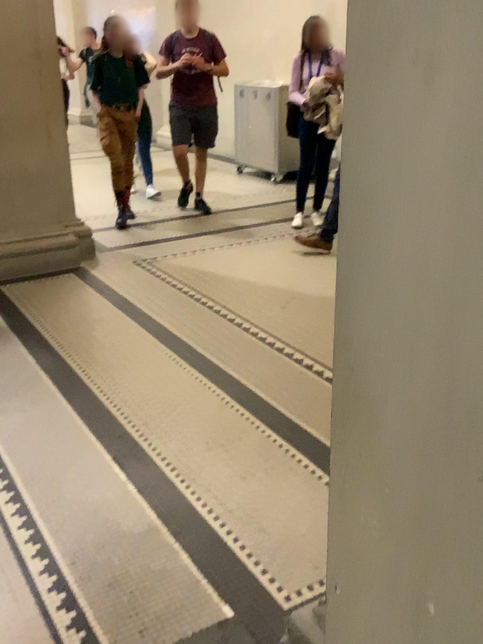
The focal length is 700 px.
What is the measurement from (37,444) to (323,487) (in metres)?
1.11

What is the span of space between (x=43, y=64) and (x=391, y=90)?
408 centimetres

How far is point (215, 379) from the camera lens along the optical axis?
10.5 feet

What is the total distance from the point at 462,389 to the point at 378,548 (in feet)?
1.18

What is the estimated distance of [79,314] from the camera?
400 centimetres

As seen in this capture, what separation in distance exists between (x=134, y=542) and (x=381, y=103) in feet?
5.49

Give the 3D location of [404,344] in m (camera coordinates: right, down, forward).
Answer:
(0.22, 0.03, 0.95)

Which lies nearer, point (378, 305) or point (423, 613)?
point (378, 305)

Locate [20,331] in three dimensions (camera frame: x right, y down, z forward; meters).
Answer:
(-1.21, 0.05, 3.79)

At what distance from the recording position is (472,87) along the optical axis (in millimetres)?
770

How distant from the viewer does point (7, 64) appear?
4.30 metres

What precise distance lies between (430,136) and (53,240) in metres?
4.24

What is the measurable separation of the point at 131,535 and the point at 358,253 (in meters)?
1.51

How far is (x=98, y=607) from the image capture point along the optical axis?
6.30 feet

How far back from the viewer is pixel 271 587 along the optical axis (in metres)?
1.98

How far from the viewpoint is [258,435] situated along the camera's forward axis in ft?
8.99

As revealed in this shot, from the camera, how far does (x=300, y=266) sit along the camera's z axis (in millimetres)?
4737

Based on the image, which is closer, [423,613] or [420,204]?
[420,204]

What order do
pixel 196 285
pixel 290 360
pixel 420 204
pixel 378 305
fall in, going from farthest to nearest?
pixel 196 285 > pixel 290 360 > pixel 378 305 > pixel 420 204

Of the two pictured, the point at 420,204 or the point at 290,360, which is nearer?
the point at 420,204

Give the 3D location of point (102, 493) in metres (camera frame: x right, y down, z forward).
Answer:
(-0.48, 0.59, 2.40)

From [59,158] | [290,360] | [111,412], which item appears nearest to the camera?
[111,412]

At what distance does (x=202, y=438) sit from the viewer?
272cm
